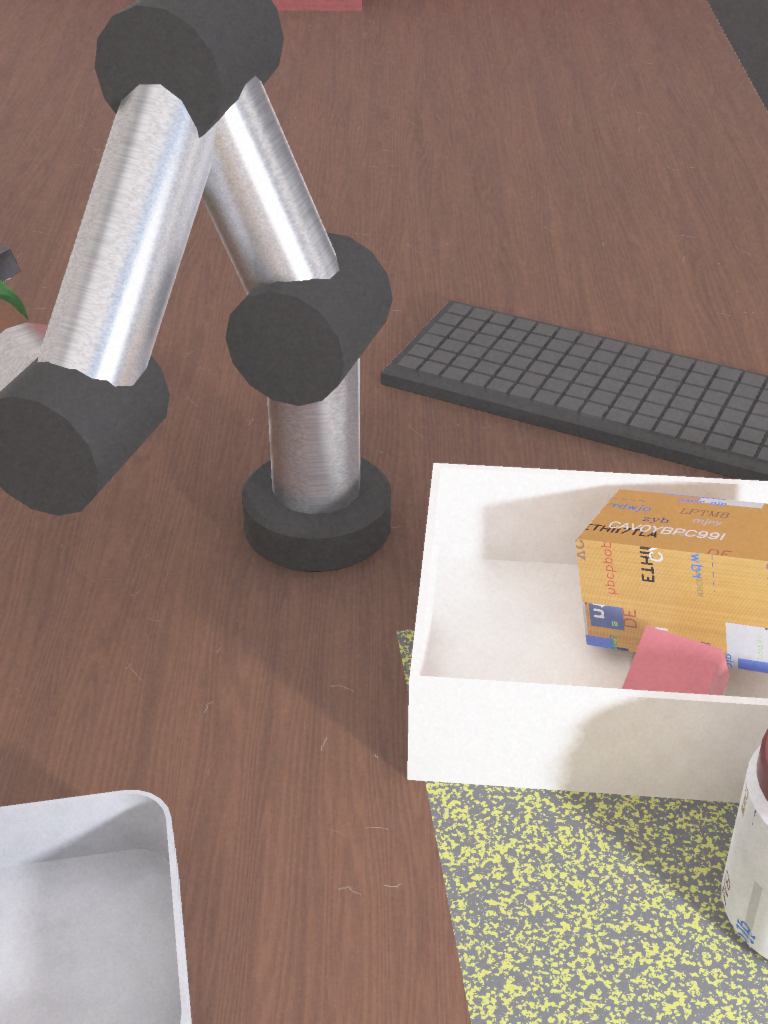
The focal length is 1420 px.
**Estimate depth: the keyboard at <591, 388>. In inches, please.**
42.7 in.

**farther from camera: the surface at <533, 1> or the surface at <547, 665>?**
The surface at <533, 1>.

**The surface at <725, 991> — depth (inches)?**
26.9 in.

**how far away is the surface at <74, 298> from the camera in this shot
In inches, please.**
30.4 in.

